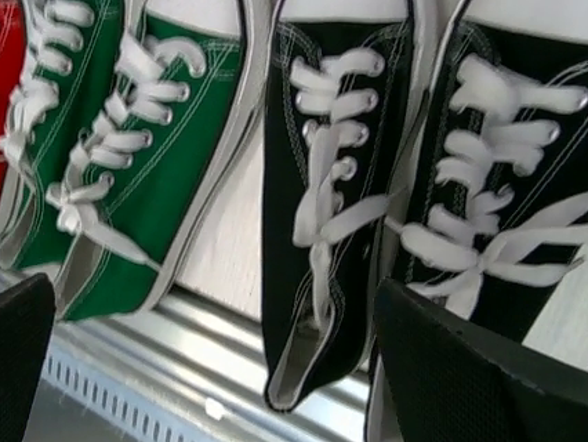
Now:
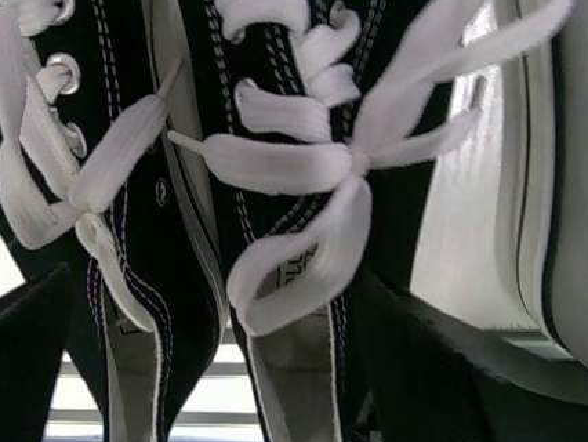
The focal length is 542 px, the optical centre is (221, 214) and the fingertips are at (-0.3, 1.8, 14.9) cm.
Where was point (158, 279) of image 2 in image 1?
[345, 293]
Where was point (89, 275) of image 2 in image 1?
[304, 279]
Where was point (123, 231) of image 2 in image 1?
[339, 258]
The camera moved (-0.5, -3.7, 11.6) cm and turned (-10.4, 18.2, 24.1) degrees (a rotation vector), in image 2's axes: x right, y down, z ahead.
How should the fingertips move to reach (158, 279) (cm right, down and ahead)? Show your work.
Same point in image 1: (345, 293)
Lens distortion: small
Corrected for the turn = (345, 293) rotated by (10.4, -18.2, -24.1) degrees = (175, 175)
Shift in y = 175 - 279 = -104 px
Pixels from centre = 175 - 214 = -39 px
Depth = (focal length * move down - pixels from centre * move ahead) / shift = (542 * (-3.7) - (-39) * 11.6) / (-104) = (-2005.4 - (-452.4)) / (-104) = -1553 / (-104) = 14.9 cm
Right of the camera = (x - centre x) * depth / focal length = (158 - 221) * 14.9 / 542 = -1.7 cm
Down from the camera = (y - centre y) * depth / focal length = (279 - 214) * 14.9 / 542 = 1.8 cm
Offset = (right, down, depth) - fingertips = (-1.7, 1.8, 14.9) - (-0.3, 1.8, 14.9) = (-1.4, 0.0, 0.0) cm
Between the fingers? yes
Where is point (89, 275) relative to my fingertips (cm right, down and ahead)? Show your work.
Same point in image 1: (304, 279)
Lens distortion: small
Corrected for the turn = (304, 279) rotated by (10.4, -18.2, -24.1) degrees = (134, 179)
Shift in y = 179 - 275 = -96 px
Pixels from centre = 179 - 214 = -35 px
Depth = (focal length * move down - pixels from centre * move ahead) / shift = (542 * (-3.7) - (-35) * 11.6) / (-96) = (-2005.4 - (-406)) / (-96) = -1599.4 / (-96) = 16.7 cm
Right of the camera = (x - centre x) * depth / focal length = (89 - 221) * 16.7 / 542 = -4.1 cm
Down from the camera = (y - centre y) * depth / focal length = (275 - 214) * 16.7 / 542 = 1.9 cm
Offset = (right, down, depth) - fingertips = (-4.1, 1.9, 16.7) - (-0.3, 1.8, 14.9) = (-3.8, 0.1, 1.8) cm
Between the fingers? maybe
